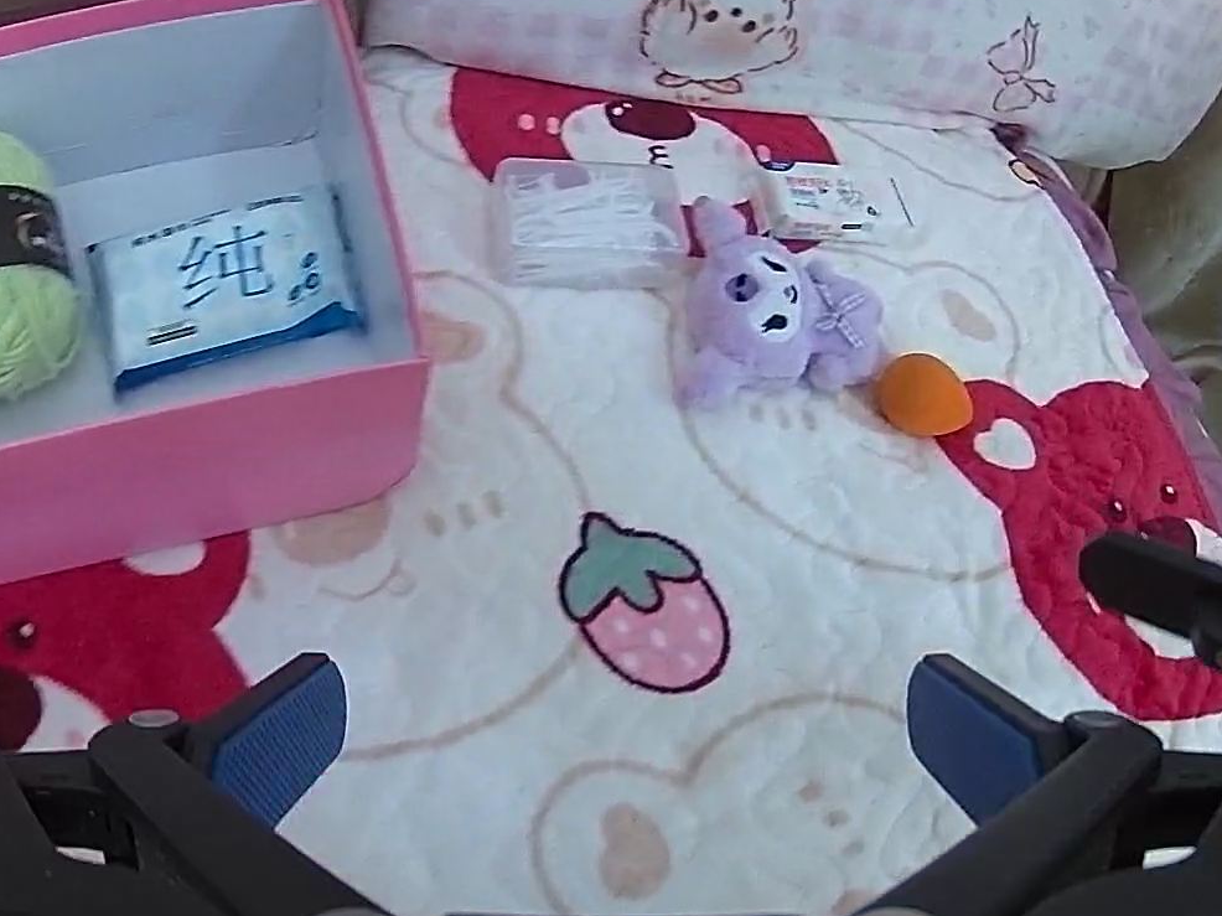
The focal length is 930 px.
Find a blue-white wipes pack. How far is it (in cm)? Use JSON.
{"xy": [260, 274], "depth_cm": 38.2}
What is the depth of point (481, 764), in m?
0.334
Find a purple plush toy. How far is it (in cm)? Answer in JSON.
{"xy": [770, 319], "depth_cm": 42.5}
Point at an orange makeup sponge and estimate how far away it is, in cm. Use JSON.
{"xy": [921, 397], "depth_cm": 43.9}
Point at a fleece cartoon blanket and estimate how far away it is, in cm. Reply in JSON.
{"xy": [625, 643], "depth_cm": 37.1}
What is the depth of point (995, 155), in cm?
58.1
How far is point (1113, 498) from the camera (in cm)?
45.8
